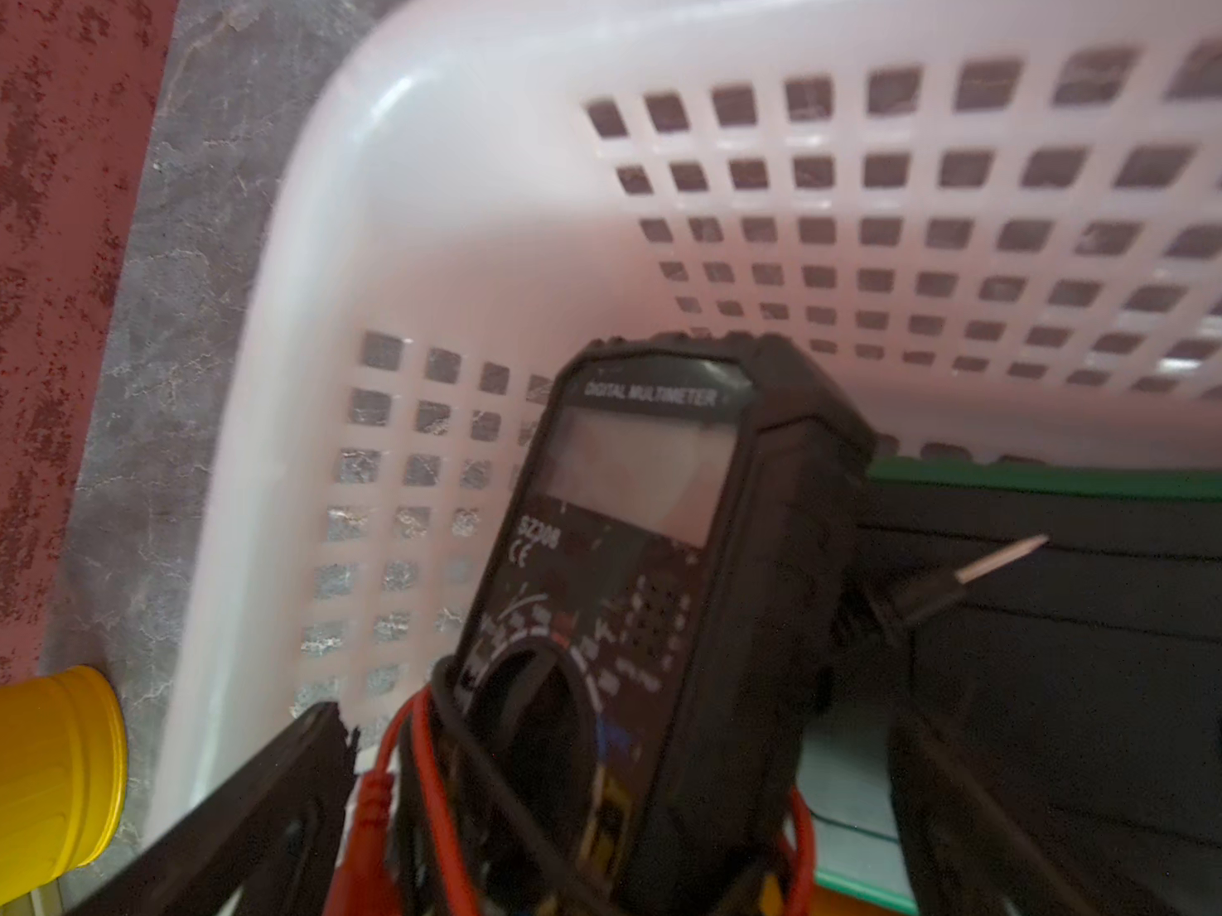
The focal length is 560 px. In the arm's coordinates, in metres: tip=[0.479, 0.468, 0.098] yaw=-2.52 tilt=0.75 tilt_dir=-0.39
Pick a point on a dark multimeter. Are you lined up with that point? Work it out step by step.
Dark multimeter: at (644, 644)
Going straight down, the gripper lands at: (613, 736)
Offset right in the image ≈ 0.011 m
Offset up in the image ≈ 0.018 m
Image right, in the arm's axes = (cos(yaw), sin(yaw)) = (cos(-2.52), sin(-2.52)) = (-0.813, -0.582)
Image up, in the arm's axes = (-sin(yaw), cos(yaw)) = (0.582, -0.813)
Move = offset right × image right + offset up × image up = 0.011 × (-0.813, -0.582) + 0.018 × (0.582, -0.813) = (0.002, -0.021) m
Target = tip + move = (0.479, 0.468) + (0.002, -0.021) = (0.481, 0.447) m
Distance to move = √(0.002² + (-0.021)²) = 0.021 m
Lined up (within 0.02 m)? 0.021 ≥ 0.02, so no
